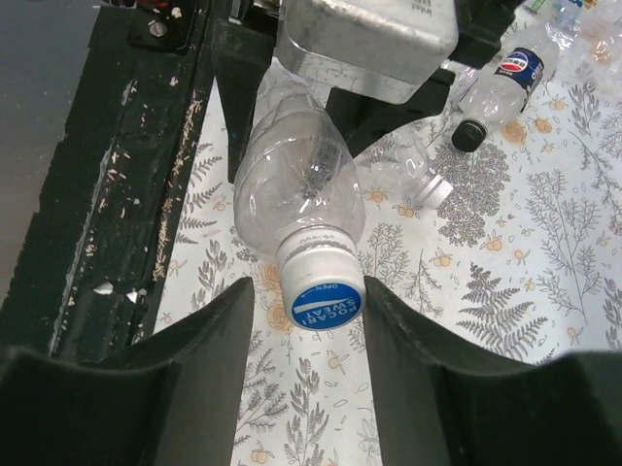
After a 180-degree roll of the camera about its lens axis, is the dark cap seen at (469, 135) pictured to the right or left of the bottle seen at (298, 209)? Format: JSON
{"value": "left"}
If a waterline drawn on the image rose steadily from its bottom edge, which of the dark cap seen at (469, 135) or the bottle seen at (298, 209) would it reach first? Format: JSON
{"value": "the bottle"}
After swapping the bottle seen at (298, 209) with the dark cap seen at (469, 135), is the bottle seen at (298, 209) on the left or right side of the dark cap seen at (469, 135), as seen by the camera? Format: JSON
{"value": "right"}
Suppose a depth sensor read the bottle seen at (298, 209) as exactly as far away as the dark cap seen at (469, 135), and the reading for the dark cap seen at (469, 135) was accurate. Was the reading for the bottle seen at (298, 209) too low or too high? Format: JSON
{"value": "too high"}
